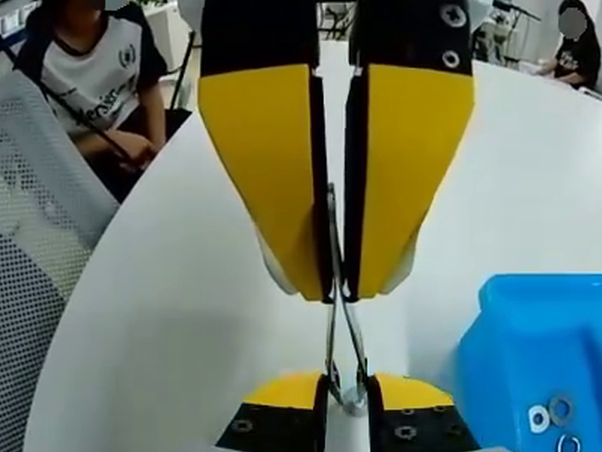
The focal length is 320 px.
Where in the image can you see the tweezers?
(345, 335)

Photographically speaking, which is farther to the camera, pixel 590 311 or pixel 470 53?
pixel 590 311

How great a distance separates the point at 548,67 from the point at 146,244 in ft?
8.13

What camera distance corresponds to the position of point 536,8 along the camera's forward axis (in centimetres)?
247.0

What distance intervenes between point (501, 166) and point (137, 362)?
1.119 ft

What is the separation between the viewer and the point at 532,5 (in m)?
2.48

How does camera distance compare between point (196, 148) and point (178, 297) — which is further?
point (196, 148)

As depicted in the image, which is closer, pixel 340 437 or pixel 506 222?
pixel 340 437

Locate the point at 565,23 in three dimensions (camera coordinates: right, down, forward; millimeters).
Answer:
(1639, -1371, 1206)

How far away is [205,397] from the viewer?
0.14m

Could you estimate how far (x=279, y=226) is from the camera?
60mm

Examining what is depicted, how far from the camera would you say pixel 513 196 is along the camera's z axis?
0.23 metres

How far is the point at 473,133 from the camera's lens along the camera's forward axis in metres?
0.31

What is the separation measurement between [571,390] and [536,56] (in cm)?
456.5

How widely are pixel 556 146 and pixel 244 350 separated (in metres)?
0.42

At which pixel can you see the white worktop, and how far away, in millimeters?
[170, 317], 171 millimeters

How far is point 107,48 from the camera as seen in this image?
1.611 ft

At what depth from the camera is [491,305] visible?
0.11 metres

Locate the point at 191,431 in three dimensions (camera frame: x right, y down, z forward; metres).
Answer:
(-0.057, 0.097, 0.124)
